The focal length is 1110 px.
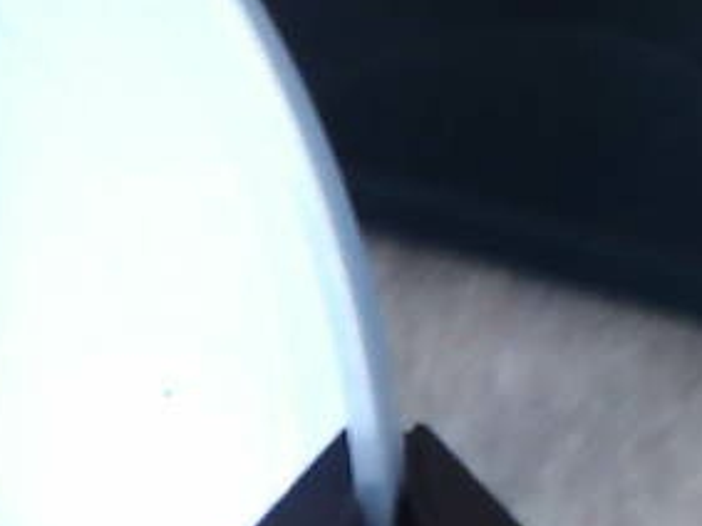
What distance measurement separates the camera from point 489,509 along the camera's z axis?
99 mm

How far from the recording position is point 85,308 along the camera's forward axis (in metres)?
0.149

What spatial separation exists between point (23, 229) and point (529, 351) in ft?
0.343

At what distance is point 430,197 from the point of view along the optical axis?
0.226 meters

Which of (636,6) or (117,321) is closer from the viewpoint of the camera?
(117,321)

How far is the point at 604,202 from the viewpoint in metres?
0.208

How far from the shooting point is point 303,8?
0.246m

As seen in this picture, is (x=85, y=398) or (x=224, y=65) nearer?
(x=224, y=65)

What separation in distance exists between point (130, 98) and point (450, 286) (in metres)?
0.105

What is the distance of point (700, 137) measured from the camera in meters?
0.199

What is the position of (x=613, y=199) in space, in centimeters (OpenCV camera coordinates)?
(4.9, -1.2, 20.7)

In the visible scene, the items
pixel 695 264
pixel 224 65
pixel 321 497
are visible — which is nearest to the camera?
pixel 321 497

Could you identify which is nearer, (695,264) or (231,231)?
(231,231)

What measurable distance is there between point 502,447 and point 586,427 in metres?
0.018

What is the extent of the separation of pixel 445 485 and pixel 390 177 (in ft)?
0.437

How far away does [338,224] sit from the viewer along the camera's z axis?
0.322ft

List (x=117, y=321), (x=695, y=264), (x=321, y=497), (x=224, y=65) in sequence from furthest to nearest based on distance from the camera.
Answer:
1. (x=695, y=264)
2. (x=117, y=321)
3. (x=224, y=65)
4. (x=321, y=497)

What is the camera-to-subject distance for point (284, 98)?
98mm

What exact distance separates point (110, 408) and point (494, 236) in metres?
0.094

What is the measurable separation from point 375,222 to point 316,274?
13.4 cm

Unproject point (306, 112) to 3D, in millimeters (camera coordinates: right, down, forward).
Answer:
(-4, -13, 99)

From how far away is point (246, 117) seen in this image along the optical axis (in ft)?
0.415

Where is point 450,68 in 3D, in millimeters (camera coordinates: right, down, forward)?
(20, -40, 226)
